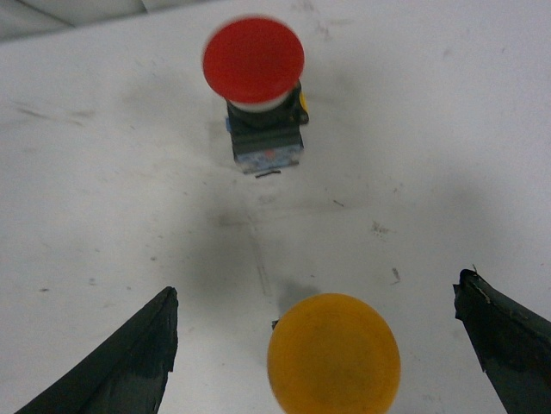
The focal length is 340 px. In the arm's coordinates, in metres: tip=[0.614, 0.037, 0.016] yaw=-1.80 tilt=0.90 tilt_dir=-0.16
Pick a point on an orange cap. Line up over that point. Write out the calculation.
Orange cap: pixel (335, 352)
Spot straight below the gripper: (302, 290)
Offset right in the image ≈ 0.008 m
Offset up in the image ≈ -0.018 m
Image right, in the arm's axes = (cos(yaw), sin(yaw)) = (cos(-1.80), sin(-1.80)) = (-0.227, -0.974)
Image up, in the arm's axes = (-sin(yaw), cos(yaw)) = (0.974, -0.227)
Move = offset right · image right + offset up · image up = 0.008 · (-0.227, -0.974) + (-0.018) · (0.974, -0.227) = (-0.019, -0.004) m
New position = tip + move = (0.614, 0.037) + (-0.019, -0.004) = (0.595, 0.033) m
Length of the move = √((-0.019)² + (-0.004)²) = 0.019 m
Already lined up (within 0.02 m)? 0.019 < 0.02, so yes
